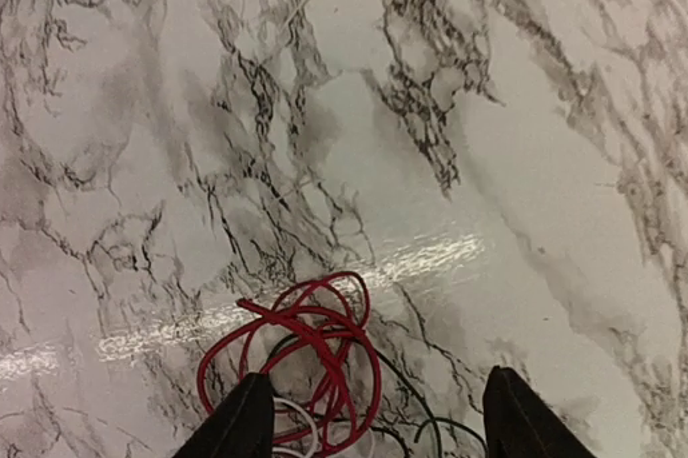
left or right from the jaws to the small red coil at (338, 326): left
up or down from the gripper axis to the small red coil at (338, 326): down
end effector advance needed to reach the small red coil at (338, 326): 79 millimeters
